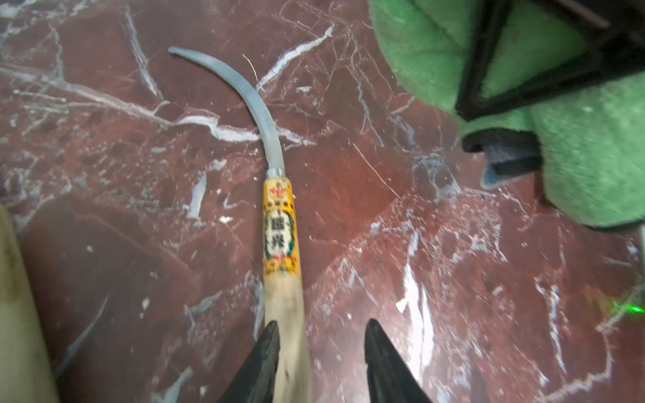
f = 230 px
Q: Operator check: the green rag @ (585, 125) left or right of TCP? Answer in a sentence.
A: To line up with the green rag @ (585, 125), the gripper must shift right.
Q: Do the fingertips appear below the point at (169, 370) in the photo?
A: No.
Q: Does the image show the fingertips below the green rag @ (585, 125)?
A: Yes.
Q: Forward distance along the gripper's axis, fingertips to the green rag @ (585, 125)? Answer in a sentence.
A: Along where the gripper points, the separation between its tips and the green rag @ (585, 125) is 3.2 centimeters.
